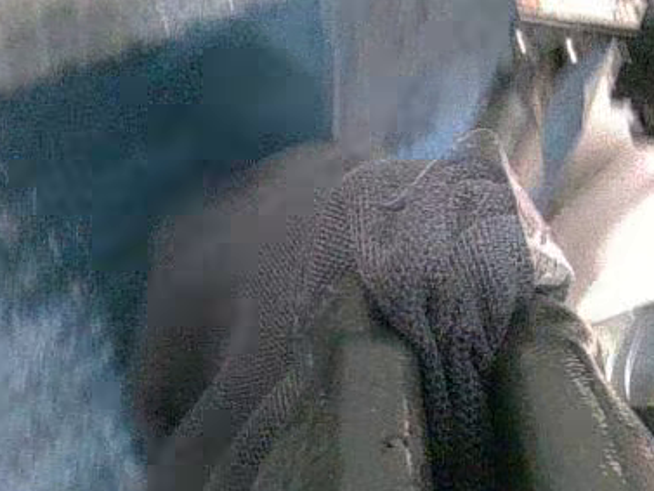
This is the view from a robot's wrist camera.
Operator: I need to know: is the surface at (x=408, y=132) over 60 cm from the camera? (Y/N)
Robot: N
Operator: Is the surface at (x=115, y=153) at less than 50 cm from the camera? (Y/N)
Robot: Y
Operator: How far away from the viewer does the surface at (x=110, y=40) sit?
Robot: roughly 16.6 cm
Operator: Which is the far one, the surface at (x=129, y=65) or the surface at (x=302, y=436)?
Robot: the surface at (x=129, y=65)
Operator: Distance of the surface at (x=2, y=377) from camera < 10 cm? (Y/N)
Robot: N
Operator: I want to know how far the surface at (x=384, y=448) is from the camera.
Robot: roughly 6.1 cm
Operator: Compute the norm of the vector from the surface at (x=384, y=448) to the surface at (x=129, y=65).
Robot: roughly 14.2 cm
